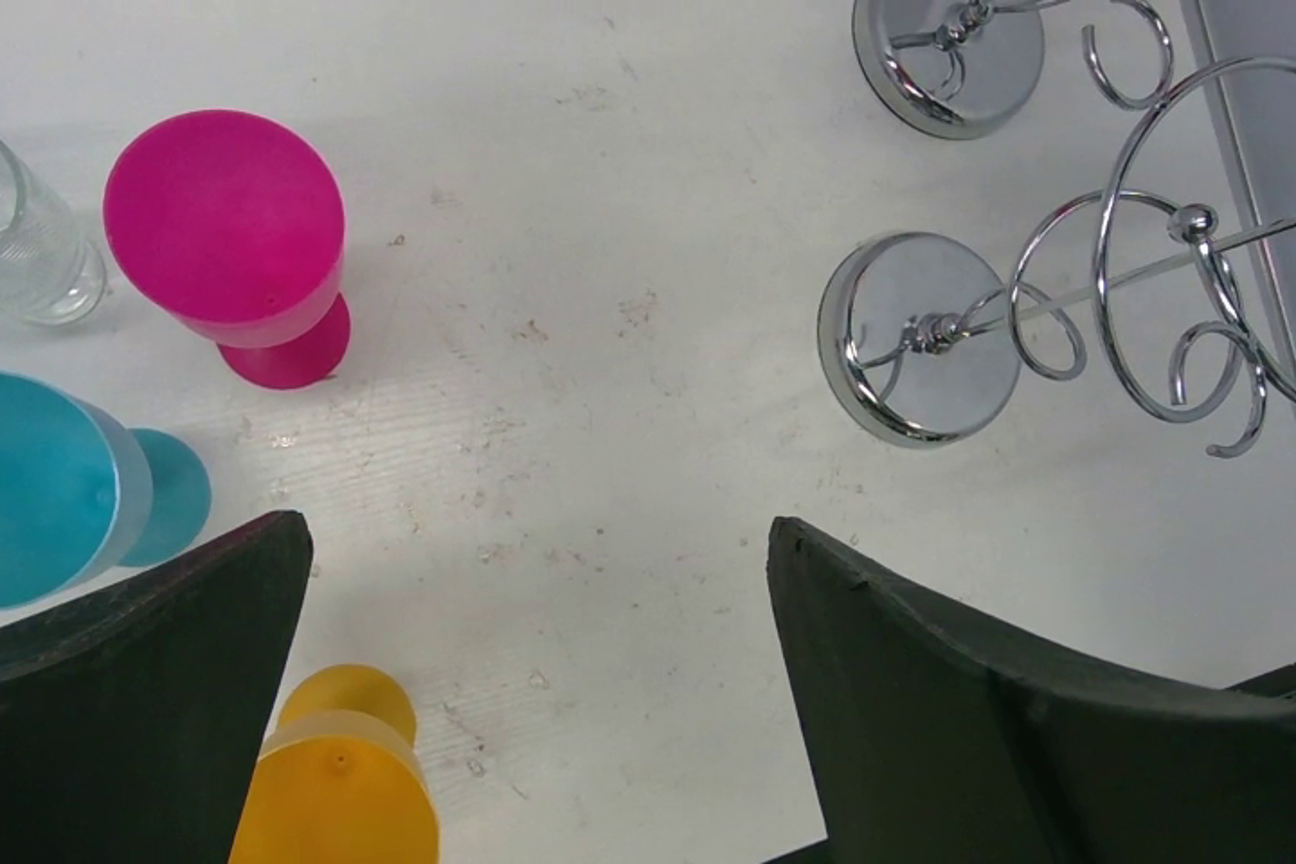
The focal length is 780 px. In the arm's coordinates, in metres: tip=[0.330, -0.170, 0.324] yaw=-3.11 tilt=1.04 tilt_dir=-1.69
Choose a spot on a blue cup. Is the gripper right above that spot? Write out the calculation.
Blue cup: at (8, 495)
Going straight down, the gripper lands at: (427, 538)
Error right in the image ≈ -0.169 m
Error up in the image ≈ 0.014 m
Image right, in the arm's axes = (cos(yaw), sin(yaw)) = (cos(-3.11), sin(-3.11)) = (-1.000, -0.032)
Image up, in the arm's axes = (-sin(yaw), cos(yaw)) = (0.032, -1.000)
Move = error right · image right + error up · image up = -0.169 · (-1.000, -0.032) + 0.014 · (0.032, -1.000) = (0.169, -0.009) m
Goal = tip + move = (0.330, -0.170) + (0.169, -0.009) = (0.499, -0.179) m
Distance to move = √(0.169² + (-0.009)²) = 0.169 m
Lined up (within 0.02 m)? 0.169 ≥ 0.02, so no
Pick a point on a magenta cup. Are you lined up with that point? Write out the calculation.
Magenta cup: at (225, 207)
Going straight down, the gripper lands at: (427, 538)
Error right in the image ≈ -0.088 m
Error up in the image ≈ 0.120 m
Image right, in the arm's axes = (cos(yaw), sin(yaw)) = (cos(-3.11), sin(-3.11)) = (-1.000, -0.032)
Image up, in the arm's axes = (-sin(yaw), cos(yaw)) = (0.032, -1.000)
Move = error right · image right + error up · image up = -0.088 · (-1.000, -0.032) + 0.120 · (0.032, -1.000) = (0.092, -0.117) m
Goal = tip + move = (0.330, -0.170) + (0.092, -0.117) = (0.422, -0.287) m
Distance to move = √(0.092² + (-0.117)²) = 0.149 m
Lined up (within 0.02 m)? 0.149 ≥ 0.02, so no
